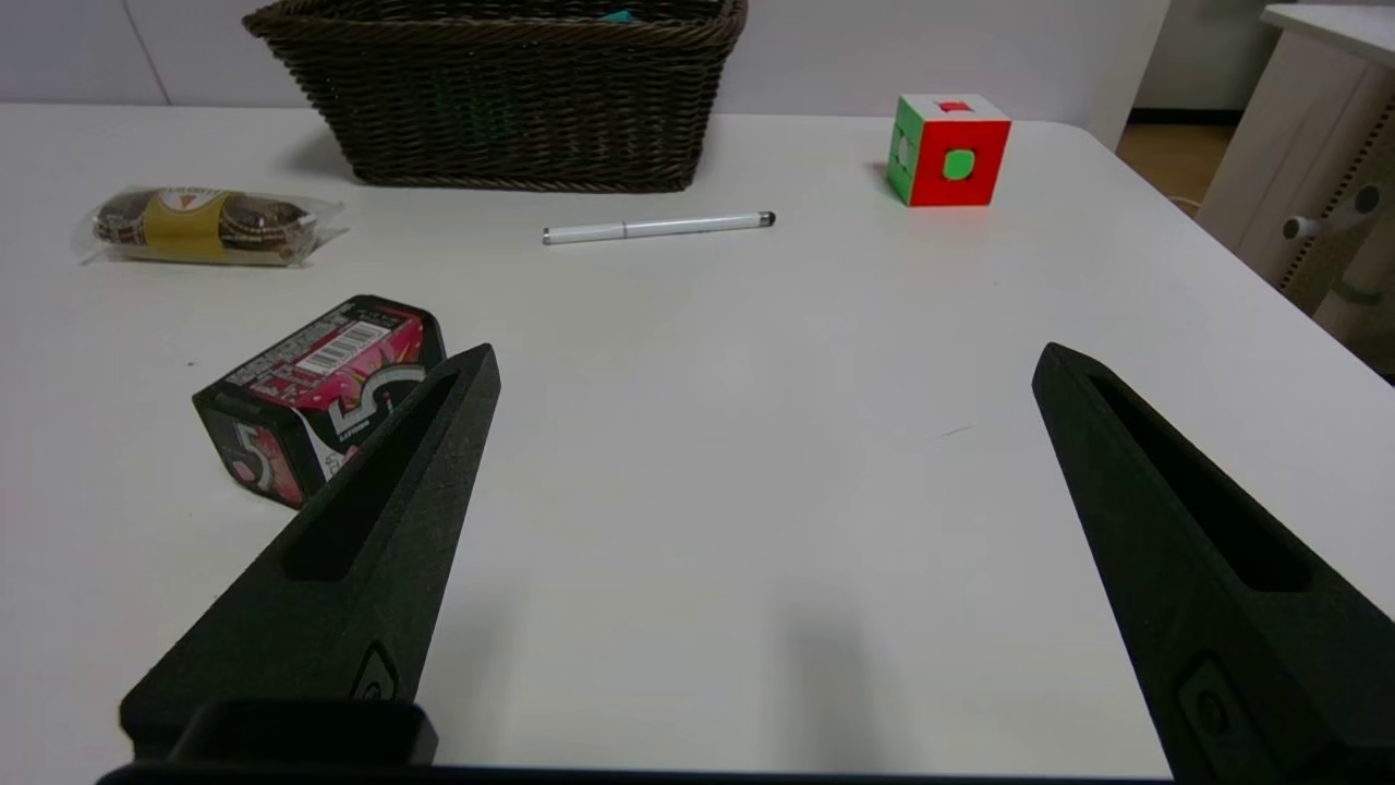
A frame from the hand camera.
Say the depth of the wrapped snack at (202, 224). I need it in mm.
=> 369 millimeters.
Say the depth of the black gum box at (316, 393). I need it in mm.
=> 230 millimeters.
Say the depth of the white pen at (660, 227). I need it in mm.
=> 420 millimeters.
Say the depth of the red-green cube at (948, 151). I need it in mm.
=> 443 millimeters.
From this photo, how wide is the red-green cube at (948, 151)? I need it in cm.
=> 7.4 centimeters.
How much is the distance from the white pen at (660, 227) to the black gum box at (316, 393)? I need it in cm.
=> 23.7 centimeters.
